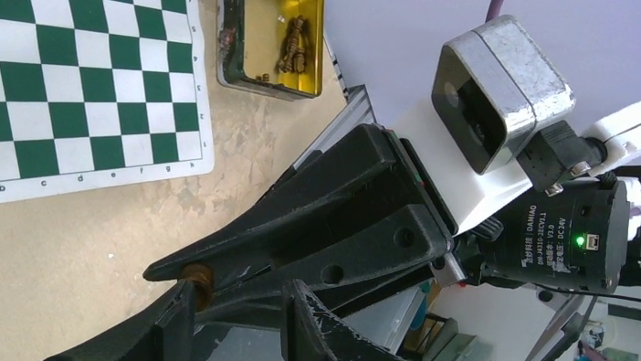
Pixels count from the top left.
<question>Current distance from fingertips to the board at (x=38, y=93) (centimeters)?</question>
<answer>36.0 centimetres</answer>
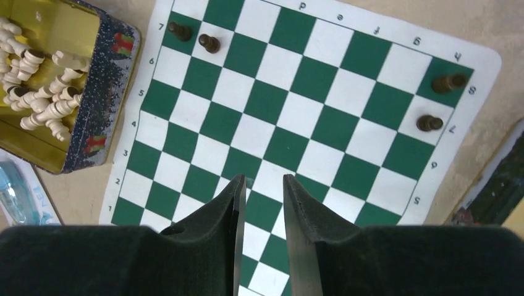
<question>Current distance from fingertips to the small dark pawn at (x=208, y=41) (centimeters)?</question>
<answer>17.0 centimetres</answer>
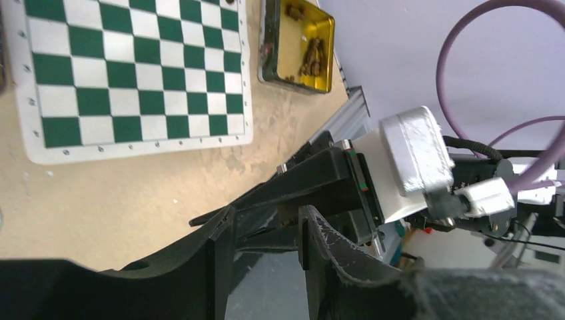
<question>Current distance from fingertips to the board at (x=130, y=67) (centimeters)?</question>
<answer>36.6 centimetres</answer>
